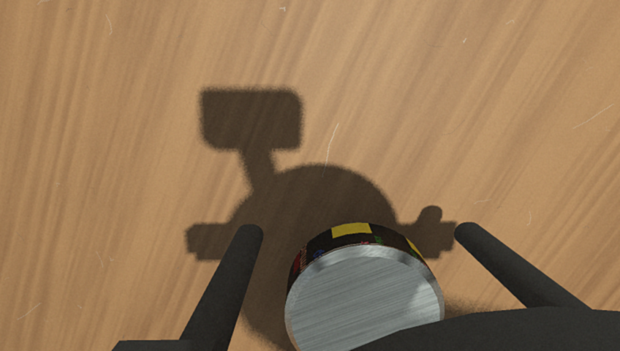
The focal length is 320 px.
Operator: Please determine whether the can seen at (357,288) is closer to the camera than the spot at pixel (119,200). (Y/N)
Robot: Y.
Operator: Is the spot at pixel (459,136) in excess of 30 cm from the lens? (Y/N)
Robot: N.
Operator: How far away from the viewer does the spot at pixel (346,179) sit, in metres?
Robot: 0.183 m.
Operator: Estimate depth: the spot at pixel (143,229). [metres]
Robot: 0.193 m.
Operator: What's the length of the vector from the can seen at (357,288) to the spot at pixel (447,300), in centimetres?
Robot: 8.0 cm.
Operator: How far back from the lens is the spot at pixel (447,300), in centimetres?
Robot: 20.6 cm.
